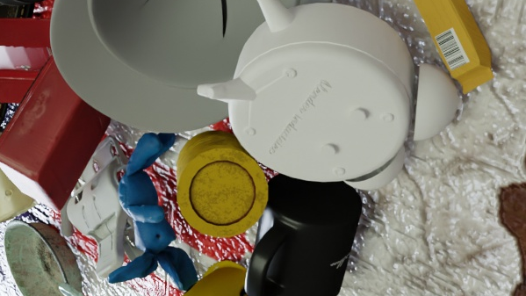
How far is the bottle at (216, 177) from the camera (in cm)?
68.5
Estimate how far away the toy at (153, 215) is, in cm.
82.2
